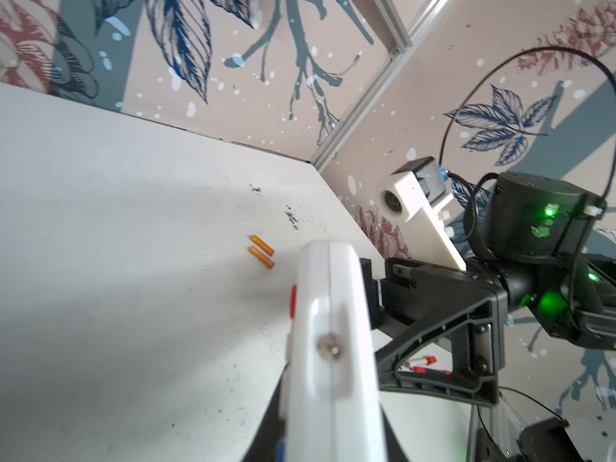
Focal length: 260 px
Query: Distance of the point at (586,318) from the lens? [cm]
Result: 19.7
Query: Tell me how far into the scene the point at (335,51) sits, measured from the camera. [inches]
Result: 24.5
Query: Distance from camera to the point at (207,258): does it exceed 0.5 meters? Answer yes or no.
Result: No
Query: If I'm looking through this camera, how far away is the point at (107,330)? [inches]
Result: 9.3
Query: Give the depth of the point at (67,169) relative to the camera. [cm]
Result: 31.1
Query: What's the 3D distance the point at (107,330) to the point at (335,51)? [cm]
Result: 67.1
